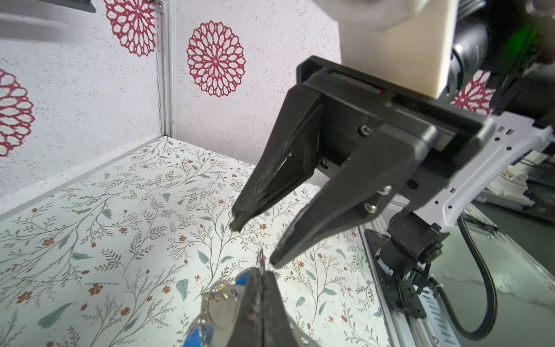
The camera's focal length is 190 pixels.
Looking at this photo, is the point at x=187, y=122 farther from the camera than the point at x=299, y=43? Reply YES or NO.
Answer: YES
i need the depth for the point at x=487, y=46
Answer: Maybe 133 millimetres.
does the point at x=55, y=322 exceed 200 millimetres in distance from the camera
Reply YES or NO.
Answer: YES
